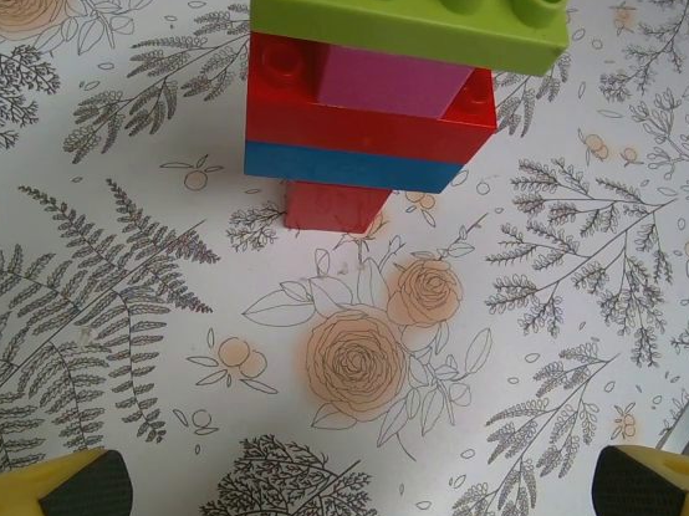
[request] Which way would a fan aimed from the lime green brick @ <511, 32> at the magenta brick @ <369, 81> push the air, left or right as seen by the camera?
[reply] left
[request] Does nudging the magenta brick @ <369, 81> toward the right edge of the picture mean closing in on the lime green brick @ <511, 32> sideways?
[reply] yes
